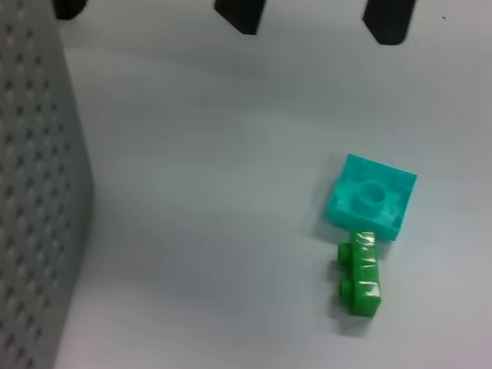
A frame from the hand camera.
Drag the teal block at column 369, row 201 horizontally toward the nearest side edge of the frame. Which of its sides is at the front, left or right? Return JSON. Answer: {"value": "right"}
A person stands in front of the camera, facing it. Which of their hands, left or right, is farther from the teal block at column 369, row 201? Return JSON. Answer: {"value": "right"}
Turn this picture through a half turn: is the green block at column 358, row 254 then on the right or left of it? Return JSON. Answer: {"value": "left"}
